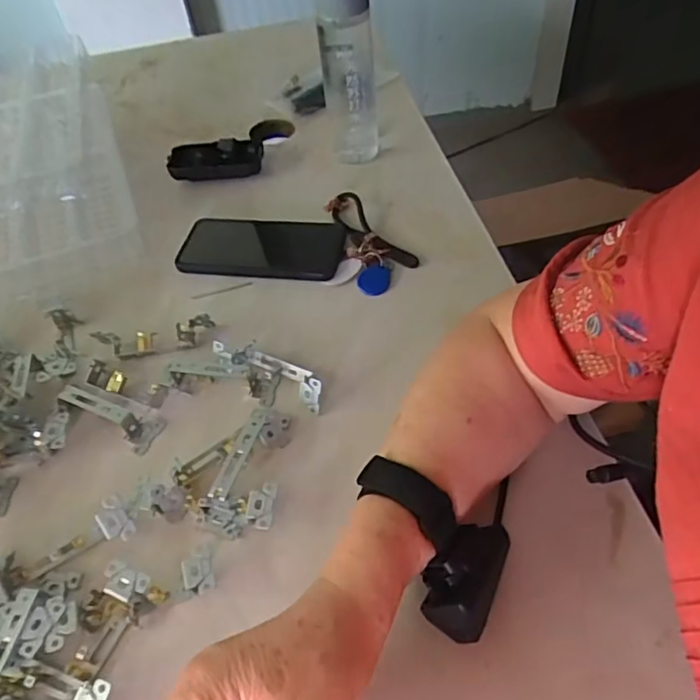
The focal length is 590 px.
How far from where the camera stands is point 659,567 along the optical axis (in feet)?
1.261

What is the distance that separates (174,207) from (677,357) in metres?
0.548

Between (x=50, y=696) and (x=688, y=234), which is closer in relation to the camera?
(x=688, y=234)

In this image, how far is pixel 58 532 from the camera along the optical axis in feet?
1.436

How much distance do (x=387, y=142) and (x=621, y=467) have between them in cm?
51.0

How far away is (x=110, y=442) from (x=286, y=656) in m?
0.274

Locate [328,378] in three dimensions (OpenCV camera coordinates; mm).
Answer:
(-18, 24, 503)

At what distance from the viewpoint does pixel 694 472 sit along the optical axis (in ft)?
0.924

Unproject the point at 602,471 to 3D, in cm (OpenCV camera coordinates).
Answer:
(16.3, 7.8, 37.7)

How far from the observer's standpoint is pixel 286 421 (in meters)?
0.474

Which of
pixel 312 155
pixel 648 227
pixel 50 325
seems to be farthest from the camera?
pixel 312 155

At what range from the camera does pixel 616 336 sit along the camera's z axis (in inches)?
12.79

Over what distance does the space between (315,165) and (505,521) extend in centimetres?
47.1

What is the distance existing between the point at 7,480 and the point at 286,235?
348 millimetres

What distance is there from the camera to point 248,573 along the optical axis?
40.3 centimetres

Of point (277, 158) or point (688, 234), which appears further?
point (277, 158)

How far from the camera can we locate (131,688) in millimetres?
363

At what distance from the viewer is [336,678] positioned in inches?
10.47

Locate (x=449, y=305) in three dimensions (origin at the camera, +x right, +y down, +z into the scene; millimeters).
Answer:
(94, -42, 554)

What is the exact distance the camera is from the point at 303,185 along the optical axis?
0.674 metres

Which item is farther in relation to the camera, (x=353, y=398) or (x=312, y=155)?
(x=312, y=155)

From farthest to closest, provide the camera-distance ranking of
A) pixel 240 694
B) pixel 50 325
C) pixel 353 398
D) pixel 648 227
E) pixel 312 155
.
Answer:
pixel 312 155
pixel 50 325
pixel 353 398
pixel 648 227
pixel 240 694

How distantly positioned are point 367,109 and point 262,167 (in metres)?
0.143
